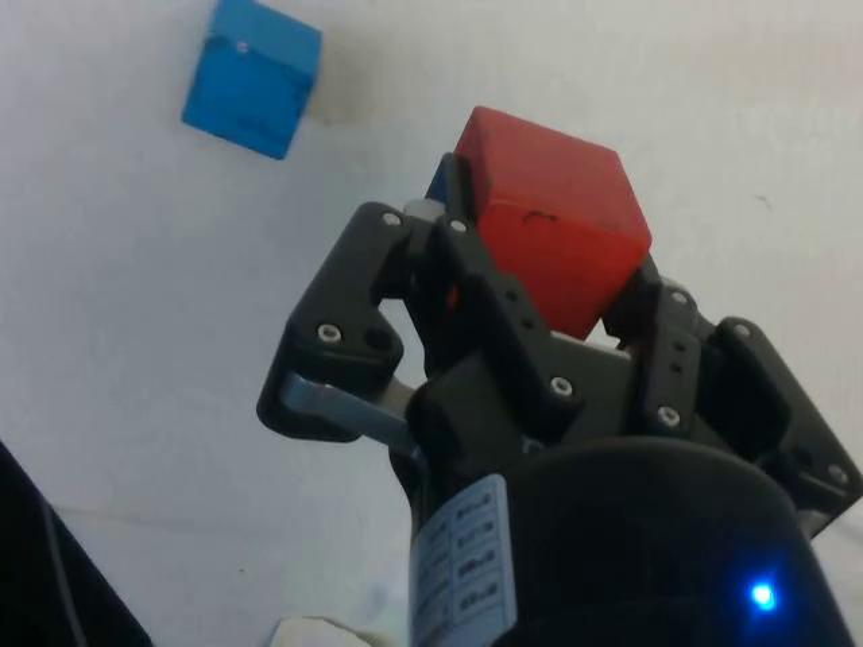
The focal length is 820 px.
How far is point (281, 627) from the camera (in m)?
0.792
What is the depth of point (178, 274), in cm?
50.3
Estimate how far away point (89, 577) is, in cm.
71.9
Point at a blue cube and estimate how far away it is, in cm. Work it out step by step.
Pixel: (252, 77)
Edges: (202, 55), (308, 97)
Apparent size = sqrt((308 - 202)^2 + (97 - 55)^2) = 114 px
Real size: about 4.8 cm
Depth = focal length * real size / apparent size = 820 * 4.8 / 114 = 34.5 cm
